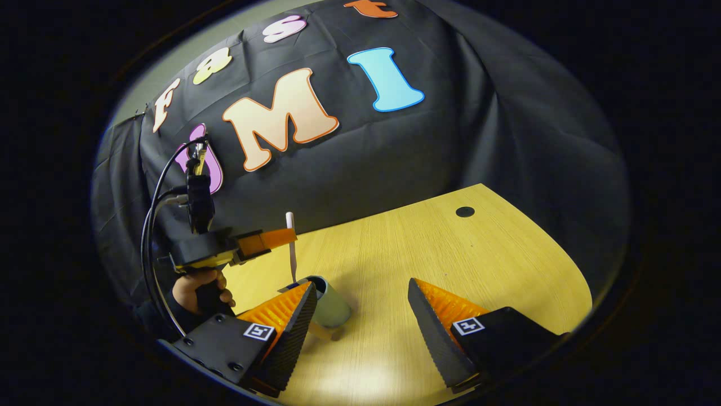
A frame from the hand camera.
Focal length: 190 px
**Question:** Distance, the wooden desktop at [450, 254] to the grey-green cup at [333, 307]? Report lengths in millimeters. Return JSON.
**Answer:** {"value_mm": 255}

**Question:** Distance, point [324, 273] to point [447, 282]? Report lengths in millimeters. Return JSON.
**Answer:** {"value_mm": 290}

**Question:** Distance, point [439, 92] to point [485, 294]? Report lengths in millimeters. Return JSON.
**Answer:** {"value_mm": 603}

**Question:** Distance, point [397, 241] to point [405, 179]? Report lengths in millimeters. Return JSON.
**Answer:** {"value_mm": 237}

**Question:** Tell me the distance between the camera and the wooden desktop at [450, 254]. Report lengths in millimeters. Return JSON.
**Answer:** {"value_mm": 330}

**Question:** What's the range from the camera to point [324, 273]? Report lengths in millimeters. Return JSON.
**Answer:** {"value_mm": 419}

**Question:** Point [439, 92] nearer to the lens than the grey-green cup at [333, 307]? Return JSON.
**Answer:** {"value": false}

